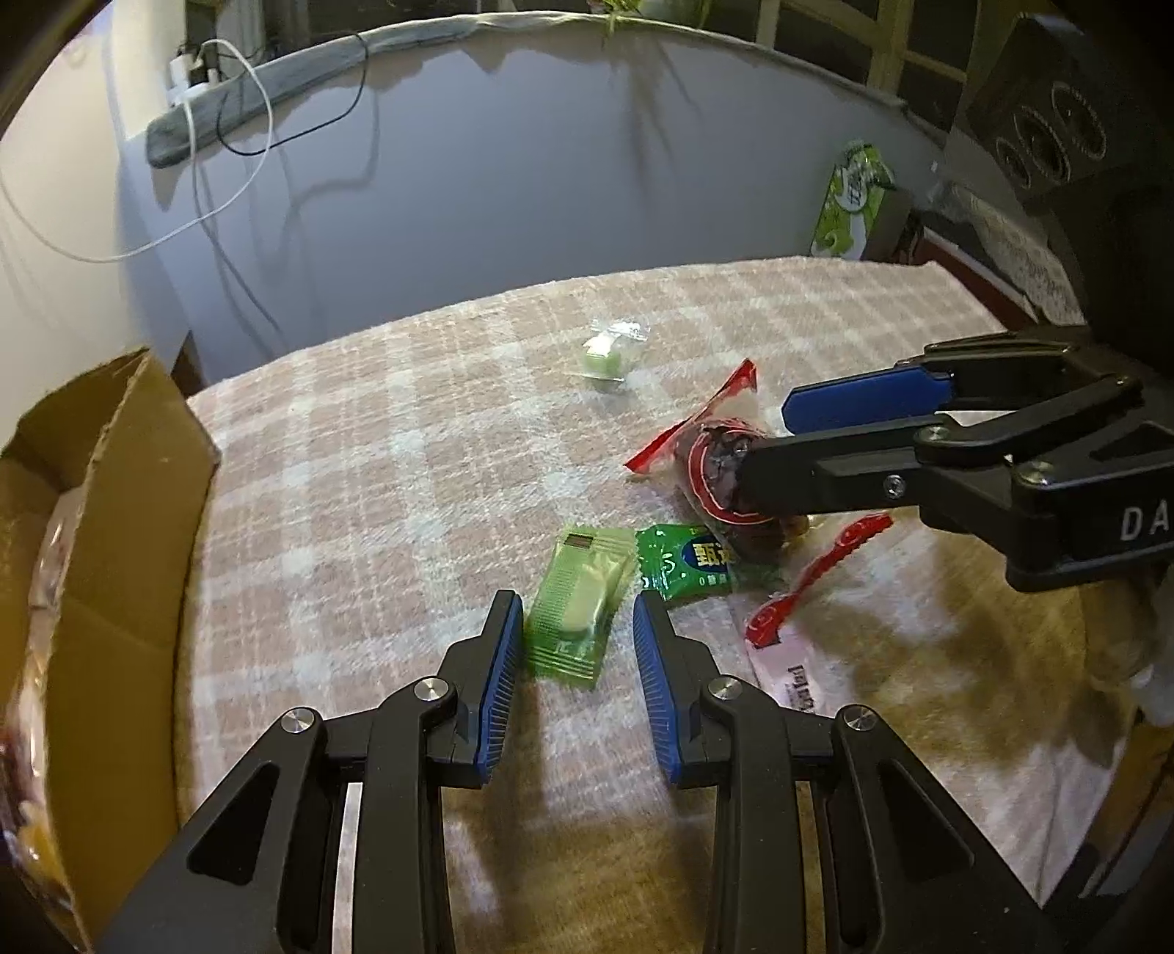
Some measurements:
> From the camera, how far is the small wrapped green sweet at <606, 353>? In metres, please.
0.177 metres
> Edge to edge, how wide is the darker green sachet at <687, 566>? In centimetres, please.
2.8 centimetres
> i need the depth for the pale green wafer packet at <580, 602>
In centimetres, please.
12.8 centimetres
